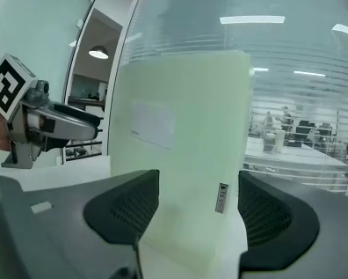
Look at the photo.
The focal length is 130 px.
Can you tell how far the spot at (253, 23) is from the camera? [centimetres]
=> Roughly 29.3 cm
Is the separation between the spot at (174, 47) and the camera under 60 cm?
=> Yep
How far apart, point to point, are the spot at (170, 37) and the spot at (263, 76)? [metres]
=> Roughly 0.417 m
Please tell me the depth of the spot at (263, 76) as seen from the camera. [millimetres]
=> Roughly 327 mm
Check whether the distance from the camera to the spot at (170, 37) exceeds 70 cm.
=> Nope
